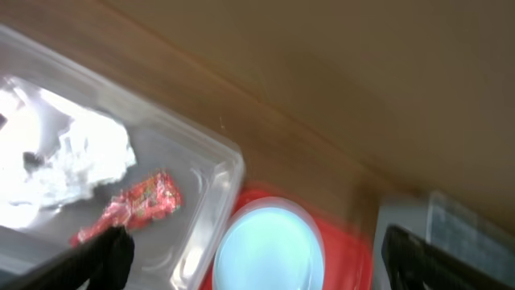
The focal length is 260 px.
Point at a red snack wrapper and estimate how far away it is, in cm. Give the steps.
Location: (143, 204)
Edges: (114, 197), (131, 228)
Size in pixels = √((131 - 114)² + (228 - 197)²) = 35 px
Actual size ≈ 4.4 cm
Distance = focal length × actual size / size in pixels = 260 × 4.4 / 35 = 32.7 cm
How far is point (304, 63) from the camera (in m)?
0.376
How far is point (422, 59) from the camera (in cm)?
30.9
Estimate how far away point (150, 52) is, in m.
0.412
